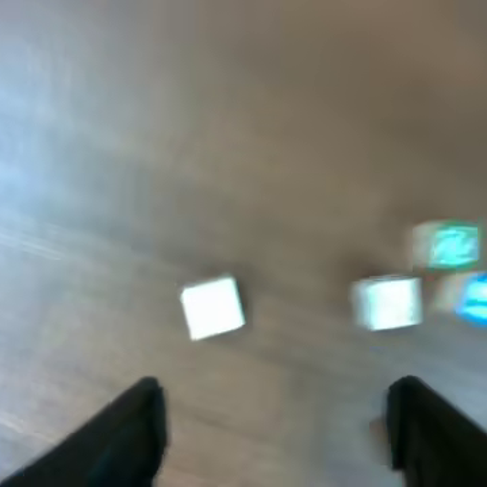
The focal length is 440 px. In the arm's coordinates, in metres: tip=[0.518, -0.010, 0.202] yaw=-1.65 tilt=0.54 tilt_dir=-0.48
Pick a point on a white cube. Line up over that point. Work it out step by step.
White cube: at (213, 307)
Where the gripper would land: (214, 308)
Gap right in the picture ≈ -0.001 m
Gap up in the picture ≈ 0.000 m
Picture right, in the arm's axes = (cos(yaw), sin(yaw)) = (cos(-1.65), sin(-1.65)) = (-0.079, -0.997)
Picture up, in the arm's axes = (-sin(yaw), cos(yaw)) = (0.997, -0.079)
Move = gap right * picture right + gap up * picture up = -0.001 * (-0.079, -0.997) + 0.000 * (0.997, -0.079) = (0.000, 0.001) m
New position = tip + move = (0.518, -0.010) + (0.000, 0.001) = (0.518, -0.009) m
Length of the move = sqrt(0.000^2 + 0.001^2) = 0.001 m
Lined up to begin with (within 0.02 m)? 0.001 < 0.02, so yes
